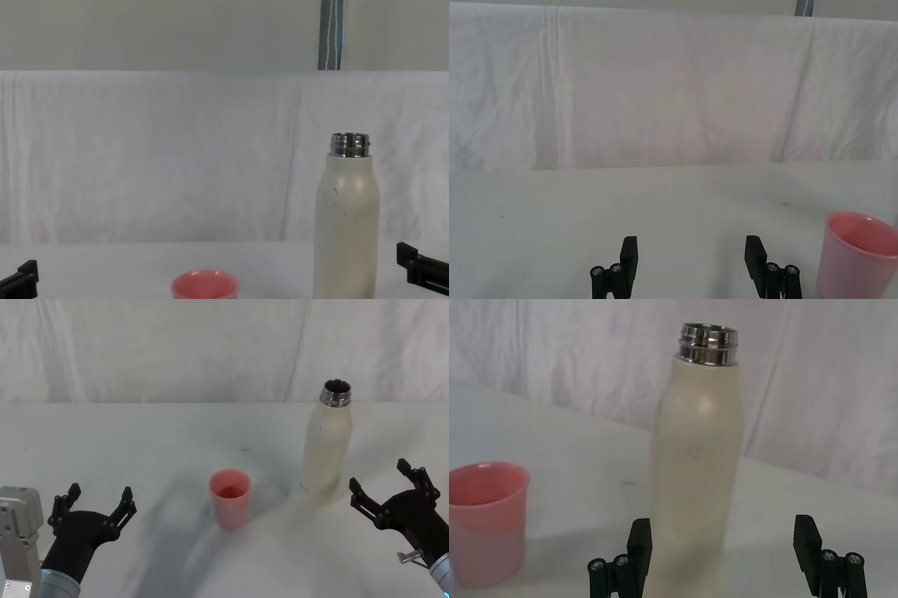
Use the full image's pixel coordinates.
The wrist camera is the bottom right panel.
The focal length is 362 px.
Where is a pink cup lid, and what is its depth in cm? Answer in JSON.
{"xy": [483, 523], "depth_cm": 26.4}
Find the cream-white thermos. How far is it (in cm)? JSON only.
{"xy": [699, 462], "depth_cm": 23.7}
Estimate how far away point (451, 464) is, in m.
0.457
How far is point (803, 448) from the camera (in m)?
0.600
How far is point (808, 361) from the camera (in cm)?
56.0
